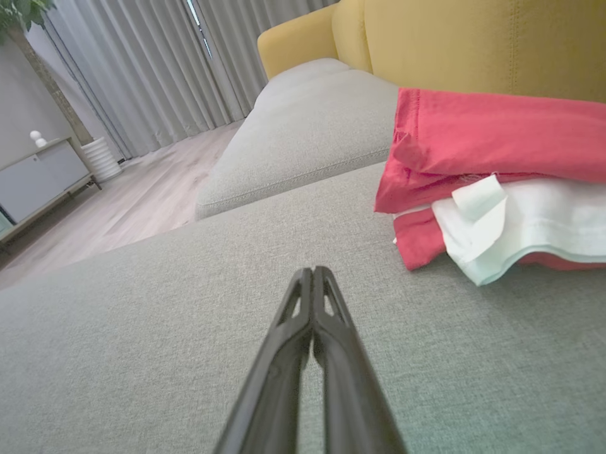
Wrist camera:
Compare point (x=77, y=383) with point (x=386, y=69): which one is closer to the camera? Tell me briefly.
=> Point (x=77, y=383), by the look of it.
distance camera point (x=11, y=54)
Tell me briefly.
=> Estimated at 271.2 cm.
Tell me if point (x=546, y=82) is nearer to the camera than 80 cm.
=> Yes
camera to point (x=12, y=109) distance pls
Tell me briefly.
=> 258.9 cm from the camera.
